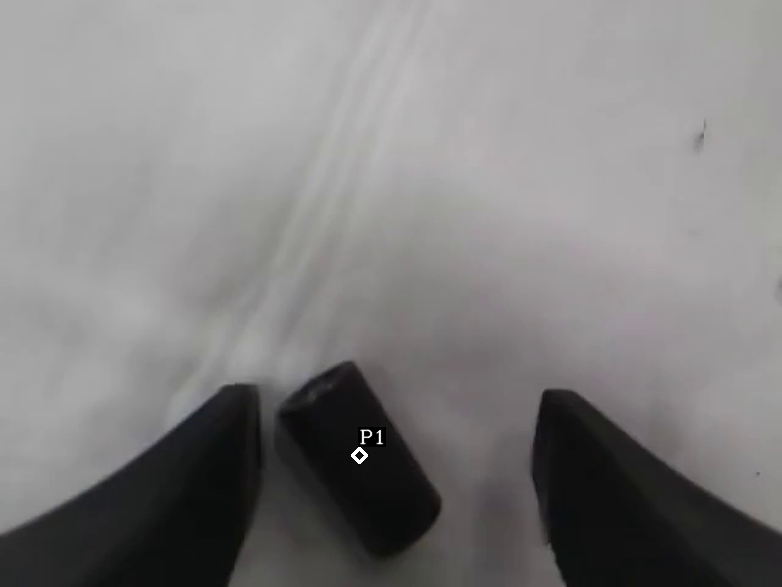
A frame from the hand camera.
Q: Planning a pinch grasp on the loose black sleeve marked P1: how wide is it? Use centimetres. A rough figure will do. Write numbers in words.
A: Two centimetres.
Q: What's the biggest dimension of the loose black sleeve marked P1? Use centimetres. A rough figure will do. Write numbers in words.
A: Four centimetres.
